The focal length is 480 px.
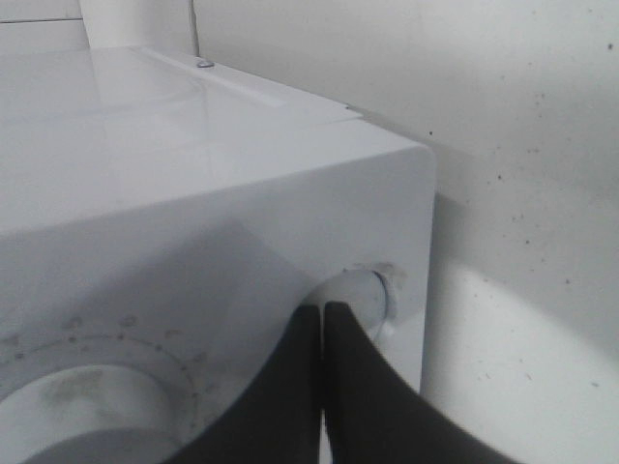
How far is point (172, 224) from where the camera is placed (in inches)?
3.49

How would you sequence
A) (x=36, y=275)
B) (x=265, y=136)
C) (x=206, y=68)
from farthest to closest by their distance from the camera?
1. (x=206, y=68)
2. (x=265, y=136)
3. (x=36, y=275)

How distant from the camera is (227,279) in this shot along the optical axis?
3.85 inches

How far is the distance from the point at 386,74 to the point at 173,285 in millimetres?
100

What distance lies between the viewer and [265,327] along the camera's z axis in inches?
4.19

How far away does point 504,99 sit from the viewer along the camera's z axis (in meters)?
0.119

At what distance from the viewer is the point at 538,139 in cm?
11.2

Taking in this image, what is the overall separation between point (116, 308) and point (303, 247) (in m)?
0.039

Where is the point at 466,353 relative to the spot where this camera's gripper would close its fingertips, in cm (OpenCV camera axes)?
(4.6, 1.0, 2.4)

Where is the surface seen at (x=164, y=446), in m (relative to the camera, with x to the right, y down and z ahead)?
(-0.026, 0.042, 0.087)

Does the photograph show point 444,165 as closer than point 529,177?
No

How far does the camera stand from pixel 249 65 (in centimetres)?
25.1

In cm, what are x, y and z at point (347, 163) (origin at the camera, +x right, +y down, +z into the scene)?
(0.8, -1.1, 10.8)

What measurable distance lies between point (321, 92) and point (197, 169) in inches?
4.01

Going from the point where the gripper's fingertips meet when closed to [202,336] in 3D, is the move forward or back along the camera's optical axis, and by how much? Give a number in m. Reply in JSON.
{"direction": "back", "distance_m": 0.021}

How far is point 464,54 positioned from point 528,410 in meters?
0.094

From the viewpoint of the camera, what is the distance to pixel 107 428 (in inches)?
3.18

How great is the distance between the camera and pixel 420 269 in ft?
0.411

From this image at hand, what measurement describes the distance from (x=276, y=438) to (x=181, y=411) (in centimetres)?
4.3

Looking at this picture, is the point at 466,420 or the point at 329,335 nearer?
the point at 329,335

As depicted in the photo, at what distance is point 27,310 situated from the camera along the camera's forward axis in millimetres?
81

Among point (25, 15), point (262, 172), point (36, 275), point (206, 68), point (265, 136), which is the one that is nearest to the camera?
point (36, 275)

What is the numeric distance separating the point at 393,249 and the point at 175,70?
0.527ft

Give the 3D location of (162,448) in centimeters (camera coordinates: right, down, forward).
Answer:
(-2.6, 4.2, 8.7)

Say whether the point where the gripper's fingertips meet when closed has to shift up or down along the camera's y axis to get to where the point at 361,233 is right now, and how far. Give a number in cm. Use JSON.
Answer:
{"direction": "up", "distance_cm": 2.7}

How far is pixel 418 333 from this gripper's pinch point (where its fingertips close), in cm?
3.3
